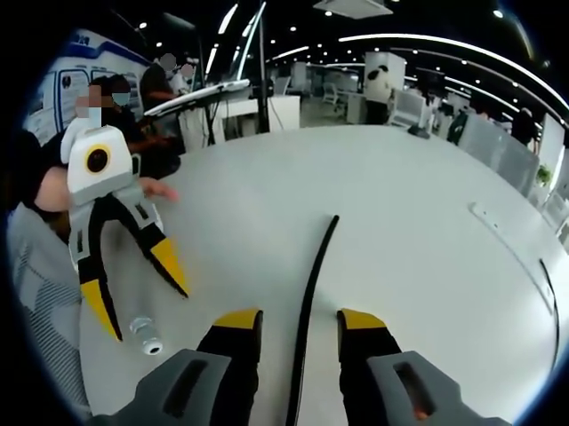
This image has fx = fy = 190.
(1) What's the depth to pixel (427,303)? (in centimeters) Answer in a sentence.
Solution: Pixel (427,303) is at a depth of 11.8 centimeters.
(2) Let me know the depth of pixel (328,277). (in centimeters) Answer in a sentence.
Solution: Pixel (328,277) sits 14.8 centimeters from the camera.
(3) Give the depth of pixel (452,185) relative to the camera. (in centimeters) Answer in a sentence.
Solution: The distance between the lens and pixel (452,185) is 27.1 centimeters.
(4) Q: distance between pixel (368,86) and pixel (427,303)? (in centimeters) Answer in a sentence.
Solution: The distance from pixel (368,86) to pixel (427,303) is 360.4 centimeters.
(5) Depth estimate for pixel (368,86), please. (in centimeters) Answer in a sentence.
Solution: The camera is separated from pixel (368,86) by 248.3 centimeters.
(6) Say the depth of pixel (261,301). (in centimeters) Answer in a sentence.
Solution: The distance between the camera and pixel (261,301) comes out to 13.3 centimeters.
(7) Next: pixel (396,154) or pixel (334,359), which is closer to the camera? Answer in a sentence.
Solution: Looking at pixel (396,154) and pixel (334,359), what sits nearer the lens is pixel (334,359).
